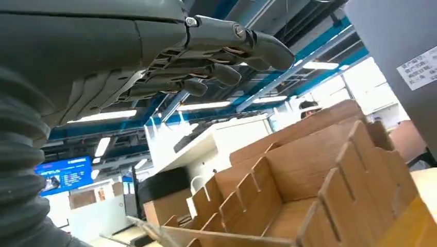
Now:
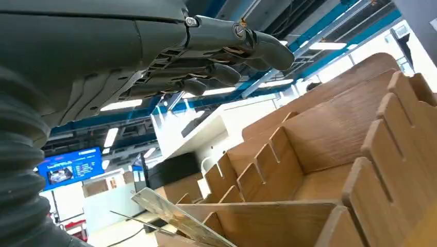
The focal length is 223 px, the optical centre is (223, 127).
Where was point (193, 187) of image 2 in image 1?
[182, 205]
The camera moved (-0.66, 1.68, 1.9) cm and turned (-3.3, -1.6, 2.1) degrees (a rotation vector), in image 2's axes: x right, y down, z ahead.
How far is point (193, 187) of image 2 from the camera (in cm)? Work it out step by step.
In image 1: (182, 205)
Lens distortion: small
Corrected for the turn = (182, 205) rotated by (3.3, 1.6, -2.1) degrees = (192, 192)
Shift in y = 192 - 187 = 5 px, too small to triangulate
Depth by eye ≈ 115.3 cm
